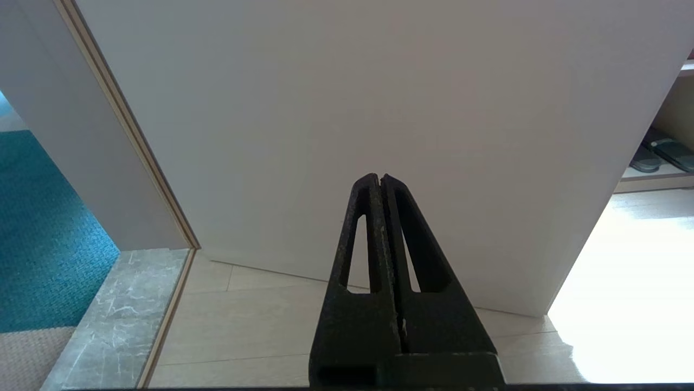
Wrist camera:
Distance of the spot at column 302, row 216 from the lens? I need it in millimeters. Say it as you would aloud.

Eight hundred sixteen millimetres

how far is the spot at column 302, row 358 from the spot at column 615, row 350 in real life
I need it in millimeters. Say it as you would aloud.

Seven hundred three millimetres

Calculate the distance from the spot at column 492, row 316 to the spot at column 580, row 261. I need it in millimeters. Say it as you would aloud.

Three hundred nineteen millimetres

Which is farther away in this picture, the spot at column 615, row 350 or the spot at column 580, row 261?

The spot at column 580, row 261

Estimate the camera's range to the spot at column 492, row 316. I need it in millimeters. Say it as you would aloud.

Eight hundred fifty-eight millimetres

Depth to the spot at column 569, row 58, please. I need it in millimeters. Say it as you would aloud.

Four hundred seventy-four millimetres

